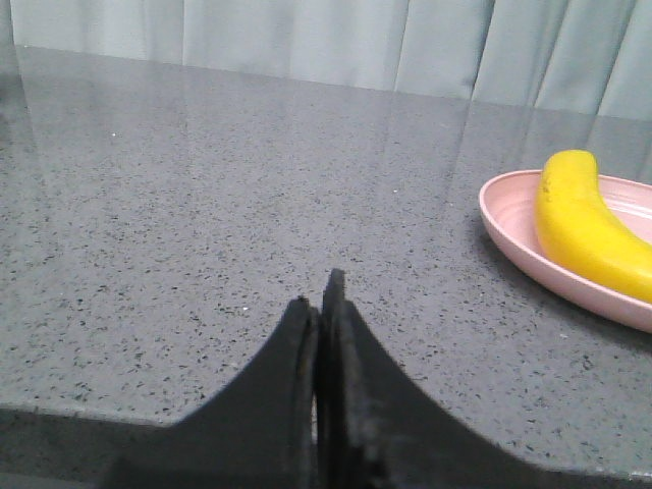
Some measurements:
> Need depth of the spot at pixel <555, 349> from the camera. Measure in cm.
I'd say 24.2 cm.
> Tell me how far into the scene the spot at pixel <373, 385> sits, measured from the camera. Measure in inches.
It's about 3.1 in away.
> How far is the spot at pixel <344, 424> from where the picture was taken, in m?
It's roughly 0.074 m from the lens.
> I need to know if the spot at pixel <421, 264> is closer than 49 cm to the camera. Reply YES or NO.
YES
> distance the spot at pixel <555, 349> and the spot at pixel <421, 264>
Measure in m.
It's about 0.087 m.
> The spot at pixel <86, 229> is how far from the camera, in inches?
11.7 in.
